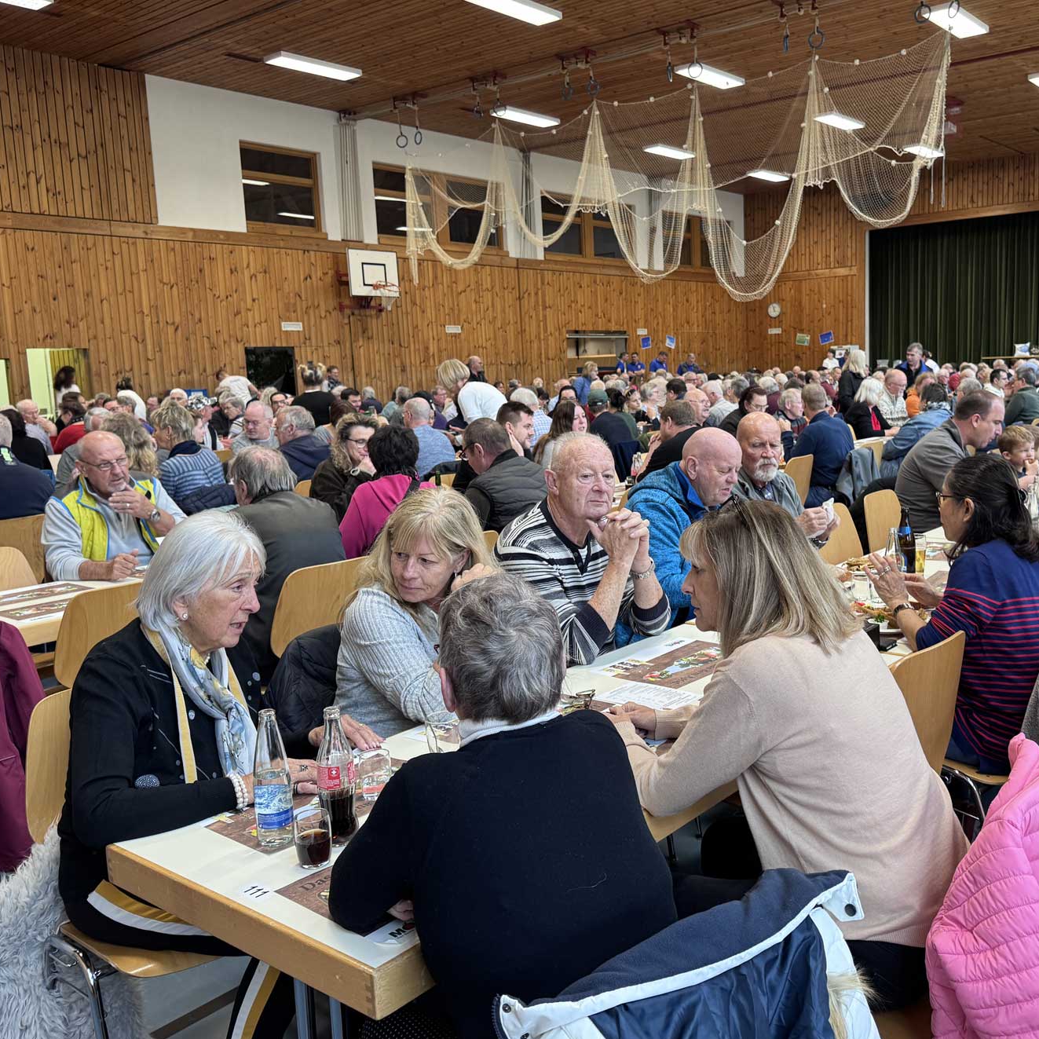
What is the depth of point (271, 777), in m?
1.929
